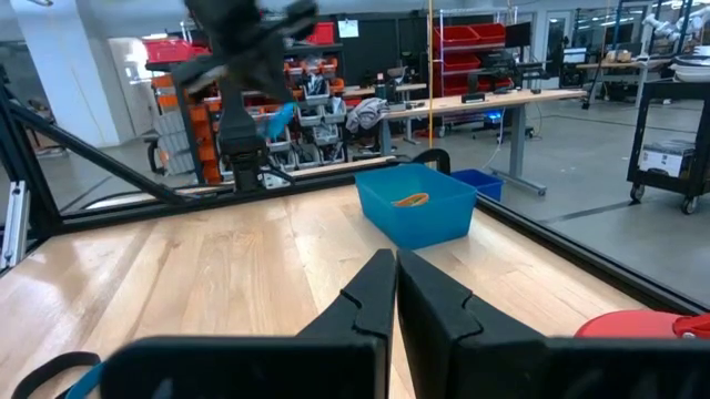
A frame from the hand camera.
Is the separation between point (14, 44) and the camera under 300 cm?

No

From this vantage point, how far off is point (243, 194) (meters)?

0.724 m or so.

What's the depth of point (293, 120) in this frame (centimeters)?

It's about 228.5 cm away.

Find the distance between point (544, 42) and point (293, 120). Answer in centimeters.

Somewhere around 420.1 cm.

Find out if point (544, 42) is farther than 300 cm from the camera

Yes

